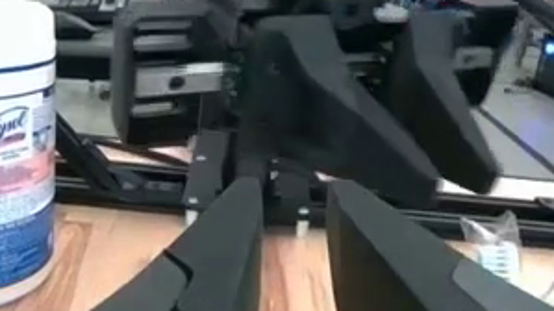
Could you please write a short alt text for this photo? Black gripper fingers point over a wooden surface, with dark robotic equipment behind them.
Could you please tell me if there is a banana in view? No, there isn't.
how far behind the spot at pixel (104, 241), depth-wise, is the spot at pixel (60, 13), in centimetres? 40.1
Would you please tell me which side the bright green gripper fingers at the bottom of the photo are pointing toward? The gripper fingers at the bottom are black rather than bright green, and they point away from the camera, toward the equipment behind.
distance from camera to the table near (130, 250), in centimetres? 53.0
